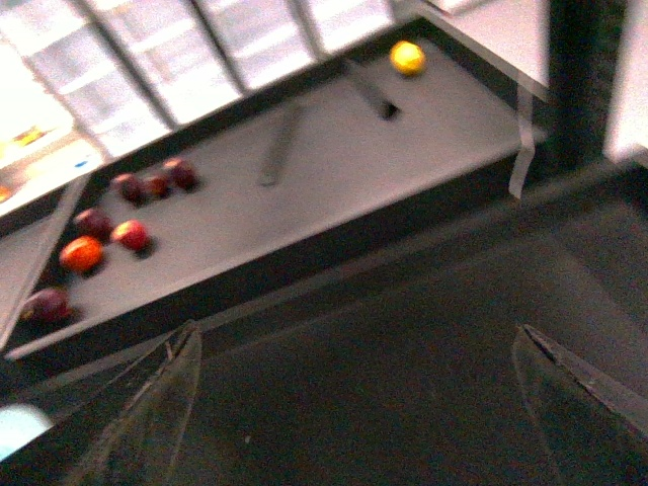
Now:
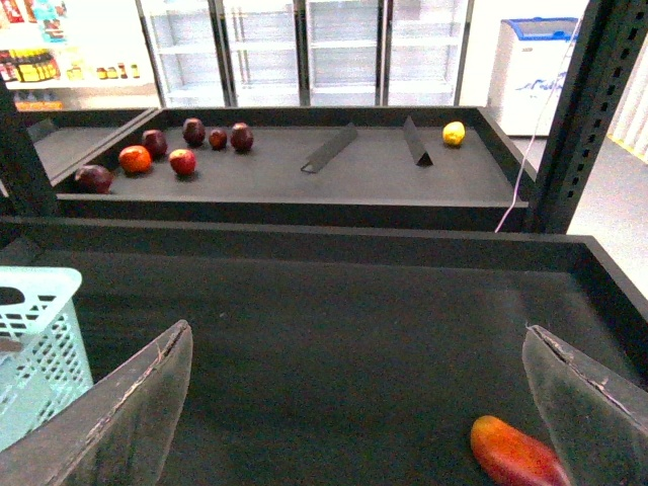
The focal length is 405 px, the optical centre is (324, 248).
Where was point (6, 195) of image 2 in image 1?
out of view
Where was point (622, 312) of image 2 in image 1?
out of view
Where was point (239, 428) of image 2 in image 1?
out of view
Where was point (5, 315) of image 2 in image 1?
out of view
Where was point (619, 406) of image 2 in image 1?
on the gripper
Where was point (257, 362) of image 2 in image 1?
out of view
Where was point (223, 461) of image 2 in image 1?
out of view
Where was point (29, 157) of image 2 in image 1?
out of view
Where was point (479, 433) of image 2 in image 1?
out of view
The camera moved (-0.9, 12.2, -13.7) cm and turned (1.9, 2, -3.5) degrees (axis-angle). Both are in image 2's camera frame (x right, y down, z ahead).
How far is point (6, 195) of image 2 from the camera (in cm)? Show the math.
In image 1: out of view, so can't triangulate
Depth ≈ 86.9 cm
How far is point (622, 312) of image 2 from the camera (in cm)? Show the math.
In image 1: out of view, so can't triangulate
Depth ≈ 61.0 cm
